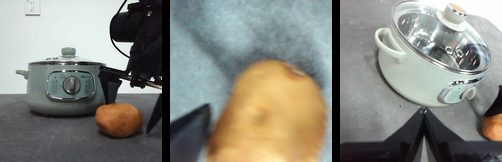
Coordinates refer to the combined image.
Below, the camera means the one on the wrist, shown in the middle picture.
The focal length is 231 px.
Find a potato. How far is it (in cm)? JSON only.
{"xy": [268, 121], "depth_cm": 10.4}
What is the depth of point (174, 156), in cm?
9.1
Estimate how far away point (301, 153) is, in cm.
10.4
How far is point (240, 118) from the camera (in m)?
0.106
